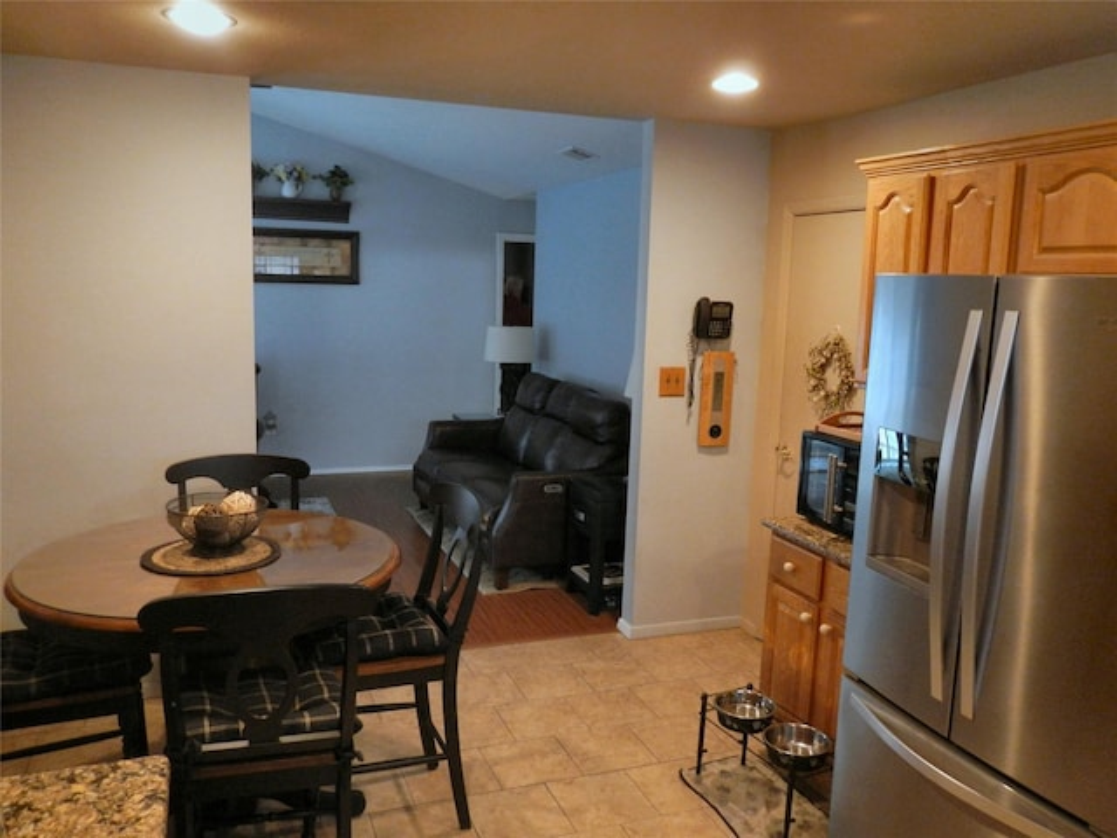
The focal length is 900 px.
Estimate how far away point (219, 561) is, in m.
2.584
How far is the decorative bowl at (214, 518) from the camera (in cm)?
261.1
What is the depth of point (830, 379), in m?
3.732
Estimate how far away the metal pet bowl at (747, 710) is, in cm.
308.0
